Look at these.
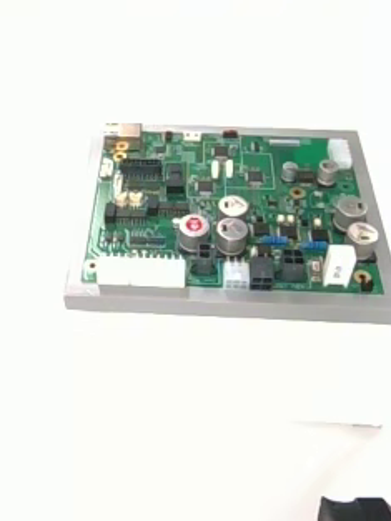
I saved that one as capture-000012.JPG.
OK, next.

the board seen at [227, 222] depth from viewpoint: 401 millimeters.
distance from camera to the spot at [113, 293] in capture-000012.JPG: 380 millimeters.
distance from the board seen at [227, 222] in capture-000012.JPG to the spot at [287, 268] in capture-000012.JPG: 46 millimeters.
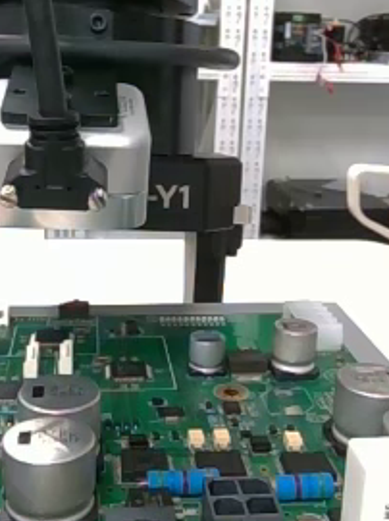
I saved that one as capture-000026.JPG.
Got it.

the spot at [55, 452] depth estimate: 151 millimeters.
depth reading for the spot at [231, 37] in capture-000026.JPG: 2525 millimeters.
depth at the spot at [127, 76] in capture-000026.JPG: 218 millimeters.
